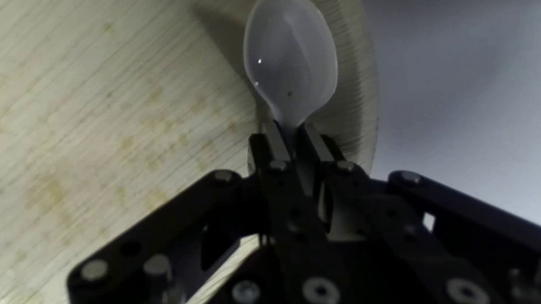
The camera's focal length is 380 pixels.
Grasp planning: width of the white spoon in cm? Reply in plain English. The white spoon has a width of 4.0 cm.
Tell me how far it is between the tan plate at column 75, row 58 and the white spoon at column 291, row 50. Use cm. Reply in plain English. As the crow flies, the tan plate to the white spoon is 9.8 cm.
